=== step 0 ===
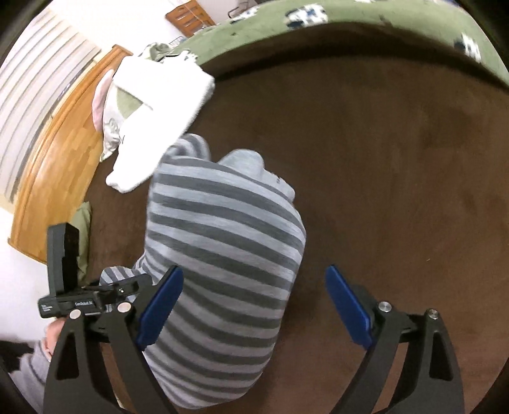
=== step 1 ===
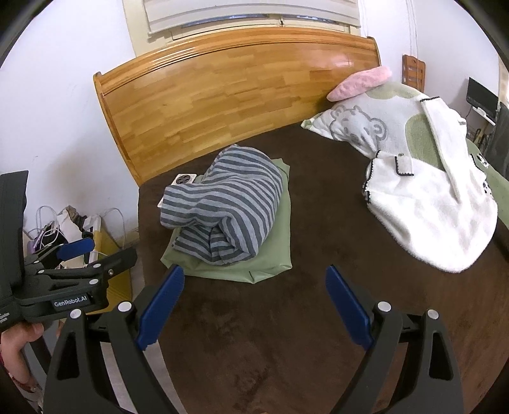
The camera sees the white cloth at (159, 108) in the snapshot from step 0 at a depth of 47.7 centimeters.
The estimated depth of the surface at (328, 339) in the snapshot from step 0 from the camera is 16.9 centimeters.
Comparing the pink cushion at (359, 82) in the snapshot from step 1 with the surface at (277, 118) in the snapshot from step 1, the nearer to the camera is the pink cushion at (359, 82) in the snapshot from step 1.
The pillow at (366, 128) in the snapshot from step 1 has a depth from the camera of 57.5 centimeters.
